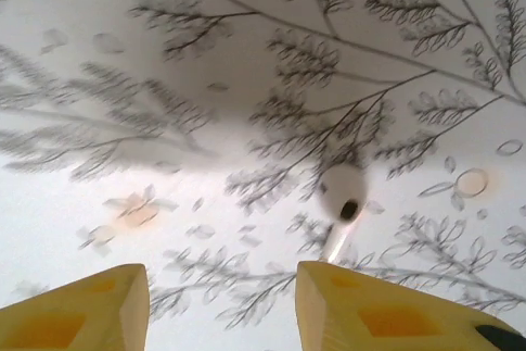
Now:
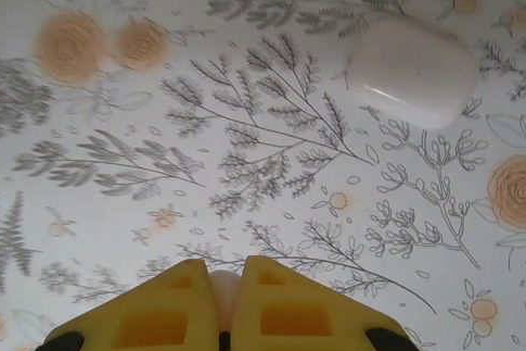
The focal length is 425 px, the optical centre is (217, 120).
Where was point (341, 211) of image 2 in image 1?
[472, 200]
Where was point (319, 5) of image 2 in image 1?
out of view
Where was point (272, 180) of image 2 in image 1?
[355, 147]
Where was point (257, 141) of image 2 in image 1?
[334, 71]
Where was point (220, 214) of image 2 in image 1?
[247, 204]
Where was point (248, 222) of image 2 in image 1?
[300, 216]
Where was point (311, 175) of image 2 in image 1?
[432, 138]
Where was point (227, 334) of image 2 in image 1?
on the gripper
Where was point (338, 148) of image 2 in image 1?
[498, 87]
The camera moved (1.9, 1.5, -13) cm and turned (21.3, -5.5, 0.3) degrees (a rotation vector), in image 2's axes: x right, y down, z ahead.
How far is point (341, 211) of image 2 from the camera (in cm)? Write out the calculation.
Same point in image 1: (472, 200)
Lens distortion: small
Without the rotation = (472, 200) rotated by (-21.3, 5.5, -0.3) degrees = (582, 397)
Shift in x = 582 - 341 = 241 px
Pixels from centre = 582 - 217 = 365 px
Depth = (focal length × move right - pixels from centre × move ahead) / shift = (425 × 1.9 - 365 × (-13)) / 241 = (807.5 - (-4745)) / 241 = 5552.5 / 241 = 23.0 cm
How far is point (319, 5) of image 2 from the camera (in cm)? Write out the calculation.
Same point in image 1: out of view, so can't triangulate
Depth by eye ≈ 22.9 cm
